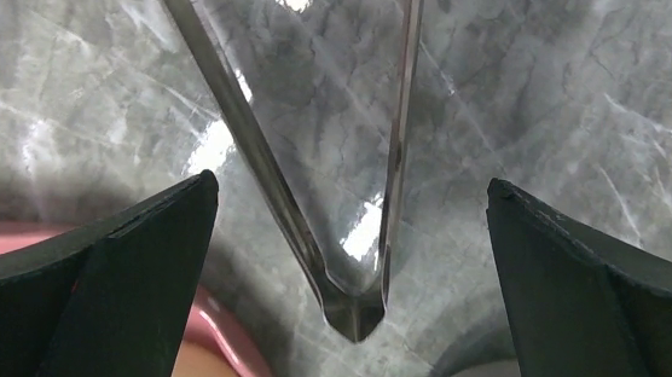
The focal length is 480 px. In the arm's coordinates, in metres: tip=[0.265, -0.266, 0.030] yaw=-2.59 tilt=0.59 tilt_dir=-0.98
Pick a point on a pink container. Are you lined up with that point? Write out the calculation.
Pink container: at (214, 328)
Where the gripper would land: (354, 165)
Offset right in the image: about -0.048 m
Offset up in the image: about -0.053 m
Image right, in the arm's axes = (cos(yaw), sin(yaw)) = (cos(-2.59), sin(-2.59)) = (-0.852, -0.524)
Image up, in the arm's axes = (-sin(yaw), cos(yaw)) = (0.524, -0.852)
Move = offset right * image right + offset up * image up = -0.048 * (-0.852, -0.524) + (-0.053) * (0.524, -0.852) = (0.013, 0.070) m
Target = tip + move = (0.265, -0.266) + (0.013, 0.070) = (0.278, -0.196) m
Distance to move = sqrt(0.013^2 + 0.070^2) = 0.071 m
Lined up (within 0.02 m)? 0.071 >= 0.02, so no
